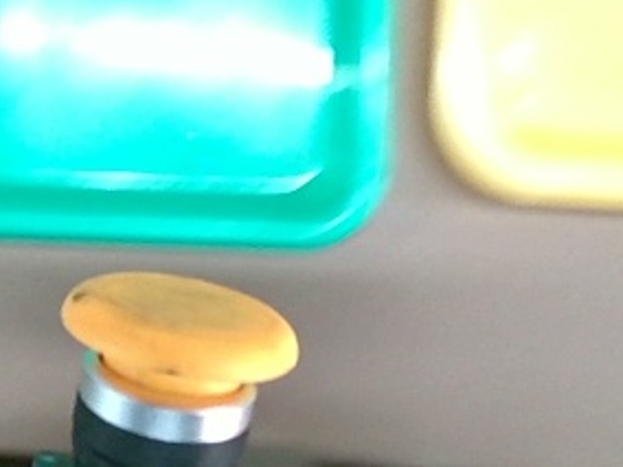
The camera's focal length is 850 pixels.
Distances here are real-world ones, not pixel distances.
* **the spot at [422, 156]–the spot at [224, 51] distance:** 8 cm
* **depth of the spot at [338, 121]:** 31 cm
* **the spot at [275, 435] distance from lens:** 33 cm
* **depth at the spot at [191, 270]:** 32 cm
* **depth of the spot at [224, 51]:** 31 cm
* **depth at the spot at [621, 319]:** 34 cm
